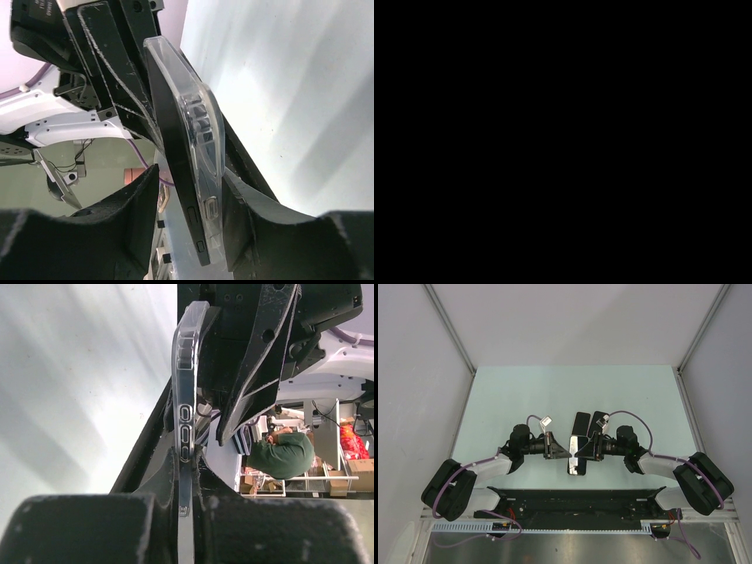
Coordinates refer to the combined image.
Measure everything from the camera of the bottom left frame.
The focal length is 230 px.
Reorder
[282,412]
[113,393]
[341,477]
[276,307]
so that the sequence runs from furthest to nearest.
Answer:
[341,477] > [282,412] > [113,393] > [276,307]

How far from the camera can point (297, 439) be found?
1939 millimetres

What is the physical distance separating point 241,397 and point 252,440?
1.49 meters

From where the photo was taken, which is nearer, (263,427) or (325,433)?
(325,433)

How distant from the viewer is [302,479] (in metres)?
4.08

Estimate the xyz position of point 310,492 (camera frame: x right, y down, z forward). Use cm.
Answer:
(216.8, 120.3, 403.8)

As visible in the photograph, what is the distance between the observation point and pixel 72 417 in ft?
0.77

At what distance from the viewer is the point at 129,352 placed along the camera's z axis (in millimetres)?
335

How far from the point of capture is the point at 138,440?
0.34 meters

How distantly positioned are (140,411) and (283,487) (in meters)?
4.20

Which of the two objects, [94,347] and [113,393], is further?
[113,393]

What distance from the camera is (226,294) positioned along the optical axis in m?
0.18

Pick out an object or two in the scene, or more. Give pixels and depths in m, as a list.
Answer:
- phone case (182, 394): 0.111 m

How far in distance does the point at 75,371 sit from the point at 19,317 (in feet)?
0.21

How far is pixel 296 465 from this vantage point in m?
1.87

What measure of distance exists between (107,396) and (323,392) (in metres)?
0.38

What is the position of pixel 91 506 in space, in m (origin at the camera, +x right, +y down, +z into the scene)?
(-0.015, 0.012, 0.034)

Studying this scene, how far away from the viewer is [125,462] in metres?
0.31
